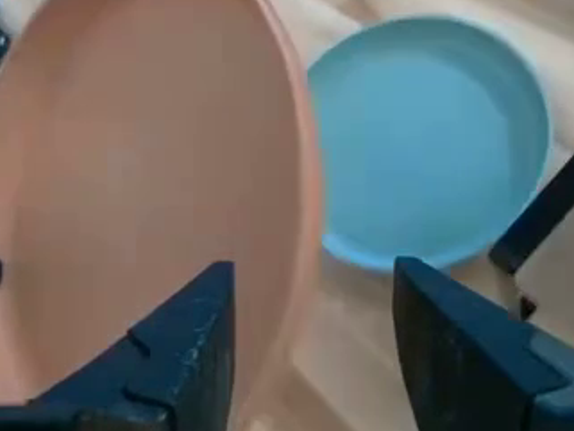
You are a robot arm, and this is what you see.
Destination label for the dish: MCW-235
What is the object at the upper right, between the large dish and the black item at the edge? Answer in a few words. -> A light blue plate
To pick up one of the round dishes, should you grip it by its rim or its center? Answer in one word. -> Rim
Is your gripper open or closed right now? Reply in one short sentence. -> Your gripper is open.
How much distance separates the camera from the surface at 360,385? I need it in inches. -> 15.1
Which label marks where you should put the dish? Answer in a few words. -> MCW-235
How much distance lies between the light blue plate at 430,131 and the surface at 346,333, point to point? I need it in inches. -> 6.0
